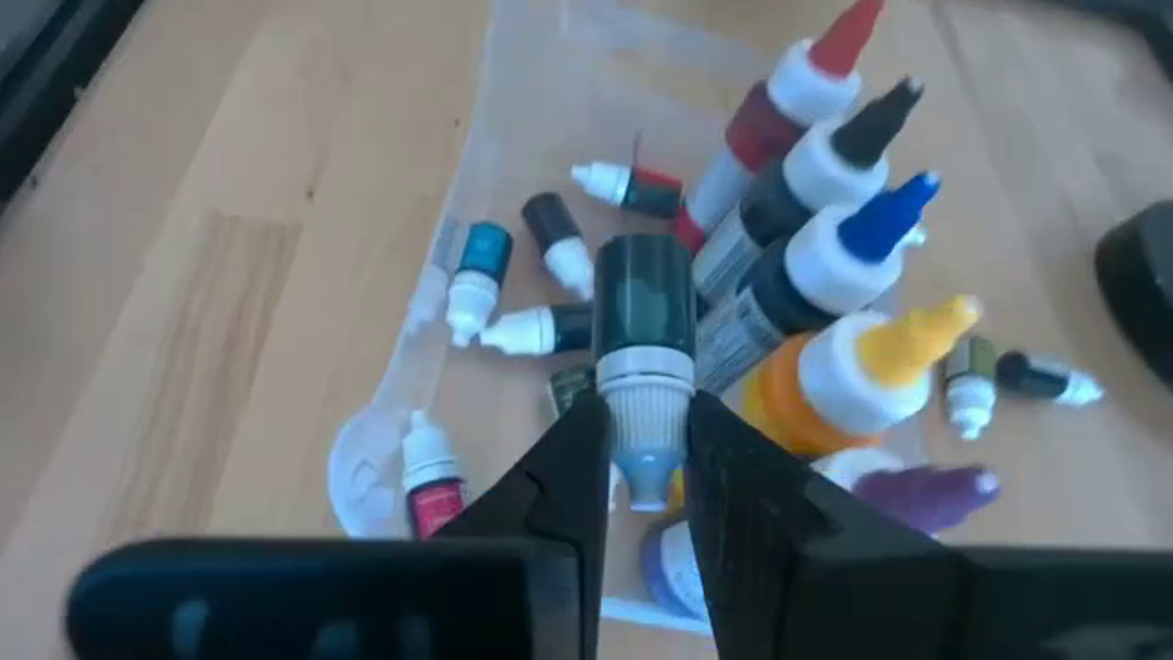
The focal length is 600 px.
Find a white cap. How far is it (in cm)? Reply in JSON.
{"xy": [473, 290], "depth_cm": 21.2}
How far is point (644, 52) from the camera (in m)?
0.335
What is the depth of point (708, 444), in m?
0.083
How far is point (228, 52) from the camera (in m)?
0.261
